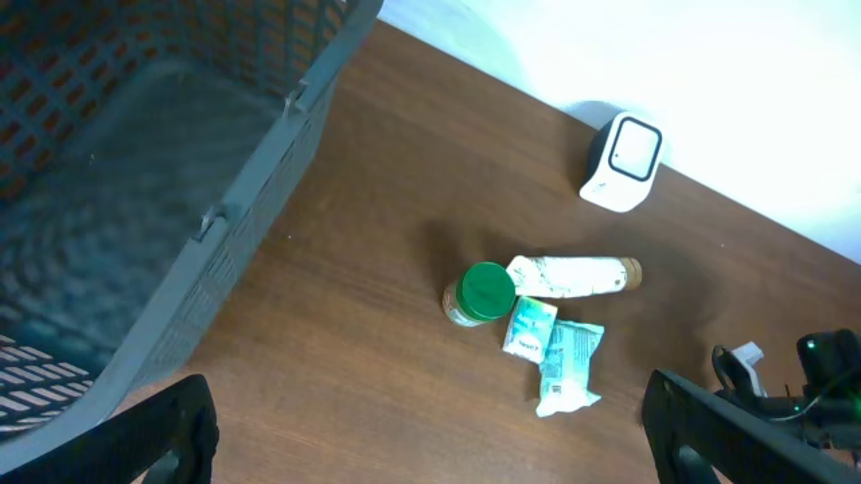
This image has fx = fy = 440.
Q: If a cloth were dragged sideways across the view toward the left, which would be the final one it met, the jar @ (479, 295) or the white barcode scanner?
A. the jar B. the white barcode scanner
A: A
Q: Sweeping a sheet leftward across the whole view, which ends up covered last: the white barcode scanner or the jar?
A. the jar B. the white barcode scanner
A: A
